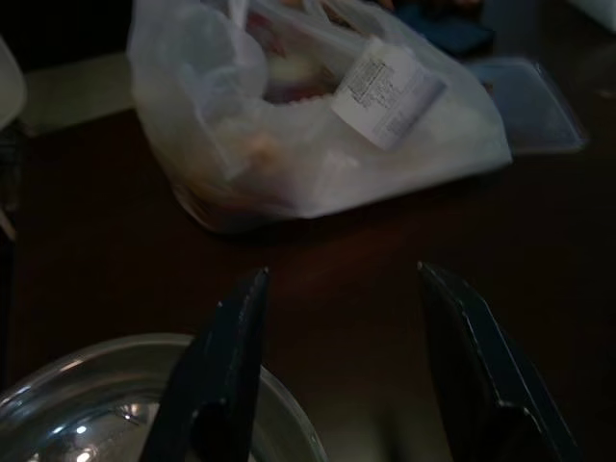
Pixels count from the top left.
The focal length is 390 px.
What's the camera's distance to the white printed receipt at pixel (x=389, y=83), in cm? The depth is 23.7 centimeters.
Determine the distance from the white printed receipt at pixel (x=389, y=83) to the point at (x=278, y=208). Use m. Approximately 0.104 meters.
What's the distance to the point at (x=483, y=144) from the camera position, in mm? It's about 289 millimeters away.
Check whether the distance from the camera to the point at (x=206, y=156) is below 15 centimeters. No.
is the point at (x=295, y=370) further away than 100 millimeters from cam Yes.
